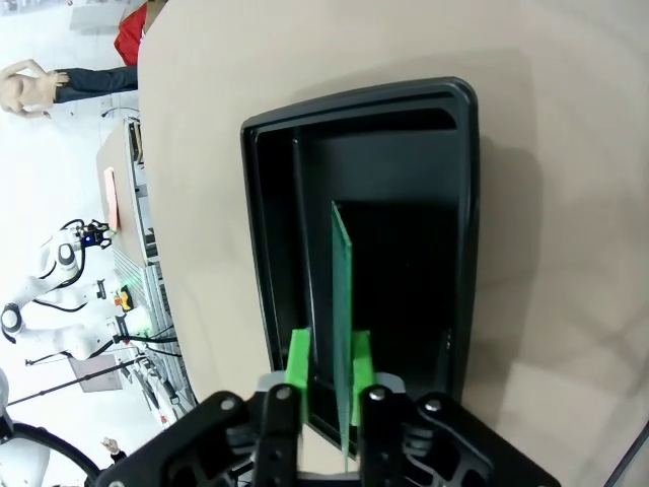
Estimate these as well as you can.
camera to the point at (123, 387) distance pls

Approximately 2.341 meters

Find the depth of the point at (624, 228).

Approximately 0.092 meters

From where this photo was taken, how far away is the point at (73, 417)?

Approximately 2.156 meters

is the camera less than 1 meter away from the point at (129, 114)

No

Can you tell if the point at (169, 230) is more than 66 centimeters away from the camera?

No

